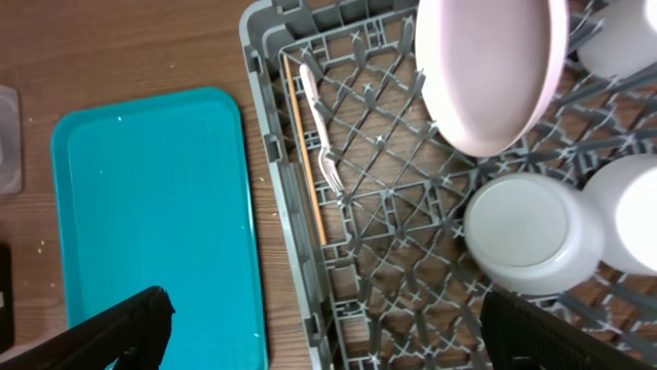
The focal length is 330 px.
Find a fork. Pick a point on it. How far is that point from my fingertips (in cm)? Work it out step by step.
Where the fingertips would meet: at (324, 306), depth ≈ 9.5 cm
Fork: at (326, 163), depth ≈ 41.5 cm
Forward = object depth - fingertip depth = 41.5 - 9.5 = 32.0 cm
Right of the fingertips ≈ 0.2 cm
Down from the fingertips ≈ -5.9 cm
Straight-line distance = √(forward² + right² + down²) = √(32.0² + 0.2² + (-5.9)²) = 32.5 cm
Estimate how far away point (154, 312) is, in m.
0.087
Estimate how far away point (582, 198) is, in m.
0.292
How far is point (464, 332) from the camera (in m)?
0.385
